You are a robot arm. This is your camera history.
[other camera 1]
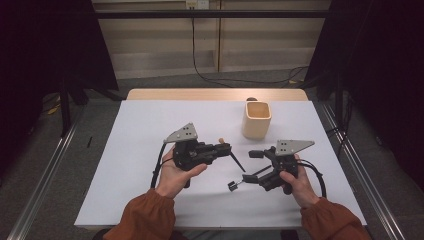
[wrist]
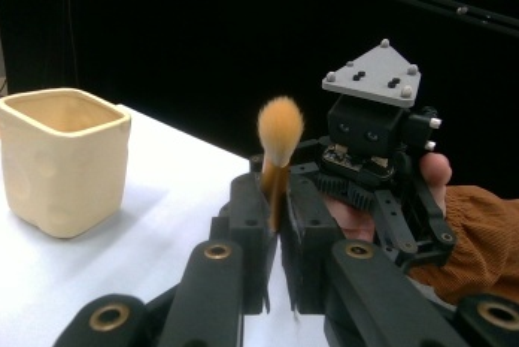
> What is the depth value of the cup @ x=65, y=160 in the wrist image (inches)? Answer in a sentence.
The distance from the camera to the cup @ x=65, y=160 in the wrist image comes out to 9.7 inches.
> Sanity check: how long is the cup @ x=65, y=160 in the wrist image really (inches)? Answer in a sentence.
In the real world, the longest dimension of the cup @ x=65, y=160 in the wrist image is about 5.5 inches.
